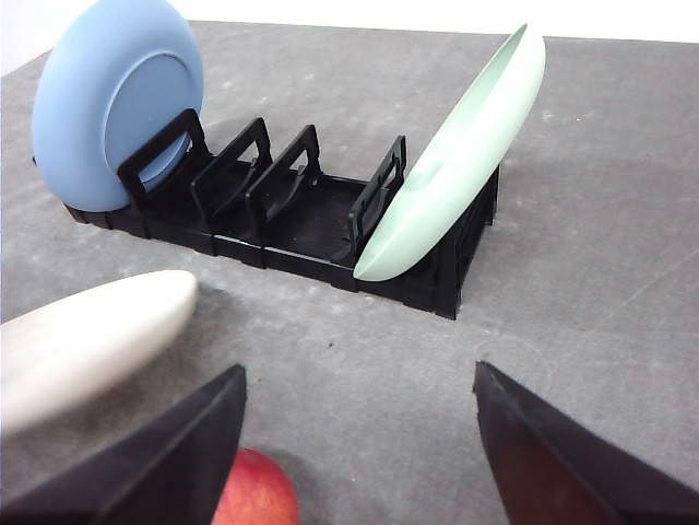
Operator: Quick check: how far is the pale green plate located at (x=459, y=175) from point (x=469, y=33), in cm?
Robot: They're about 51.2 cm apart.
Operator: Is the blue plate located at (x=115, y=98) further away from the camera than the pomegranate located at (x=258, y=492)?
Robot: yes
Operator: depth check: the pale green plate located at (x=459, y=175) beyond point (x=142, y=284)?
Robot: no
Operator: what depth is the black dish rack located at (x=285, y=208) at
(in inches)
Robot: The depth is 17.2 in.
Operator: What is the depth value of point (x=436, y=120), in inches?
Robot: 21.2 in, roughly.
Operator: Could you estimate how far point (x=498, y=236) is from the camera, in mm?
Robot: Depth: 408 mm.
